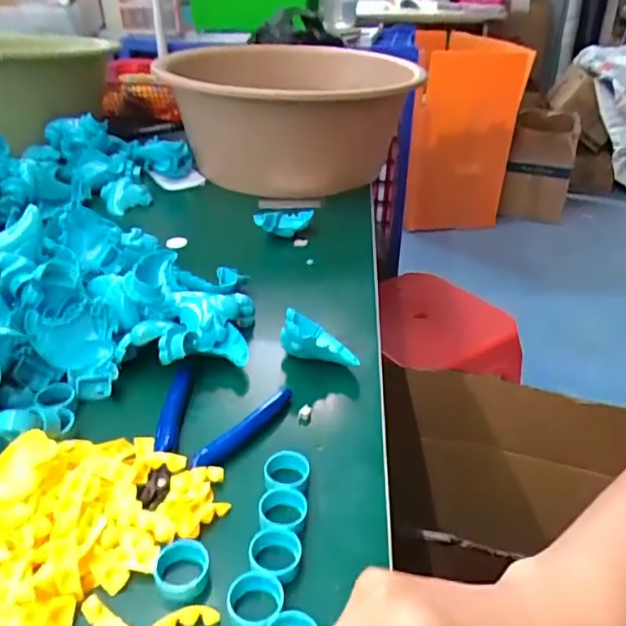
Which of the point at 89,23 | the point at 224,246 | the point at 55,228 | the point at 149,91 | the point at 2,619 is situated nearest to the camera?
the point at 2,619

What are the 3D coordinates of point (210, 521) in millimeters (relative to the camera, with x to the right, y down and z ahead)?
(-54, 111, 299)

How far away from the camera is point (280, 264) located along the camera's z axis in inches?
23.18

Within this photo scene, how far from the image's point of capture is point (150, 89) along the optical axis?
0.906m

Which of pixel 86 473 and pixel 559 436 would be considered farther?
pixel 559 436

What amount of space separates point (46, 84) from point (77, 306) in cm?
47.9

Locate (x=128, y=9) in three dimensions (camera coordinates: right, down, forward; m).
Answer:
(-0.366, -0.600, 1.113)

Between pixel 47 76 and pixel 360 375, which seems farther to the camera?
pixel 47 76

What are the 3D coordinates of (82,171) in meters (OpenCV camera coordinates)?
(-0.285, -0.174, 0.695)

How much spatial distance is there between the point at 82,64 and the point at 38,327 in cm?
46.7

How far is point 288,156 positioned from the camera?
2.448 feet

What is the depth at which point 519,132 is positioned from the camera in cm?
259.5

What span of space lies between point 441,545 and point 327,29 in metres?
1.014

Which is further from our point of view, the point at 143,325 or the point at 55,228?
the point at 55,228

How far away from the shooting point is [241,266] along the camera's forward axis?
1.949ft

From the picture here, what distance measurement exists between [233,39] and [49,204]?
755 millimetres

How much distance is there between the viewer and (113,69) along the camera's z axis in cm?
110.3

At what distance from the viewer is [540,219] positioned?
8.685ft

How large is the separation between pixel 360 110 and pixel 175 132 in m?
0.373

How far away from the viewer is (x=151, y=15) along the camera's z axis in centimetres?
107.1

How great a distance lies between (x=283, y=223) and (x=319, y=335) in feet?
0.616

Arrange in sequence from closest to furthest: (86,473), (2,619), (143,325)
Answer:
1. (2,619)
2. (86,473)
3. (143,325)

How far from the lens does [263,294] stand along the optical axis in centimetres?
62.0
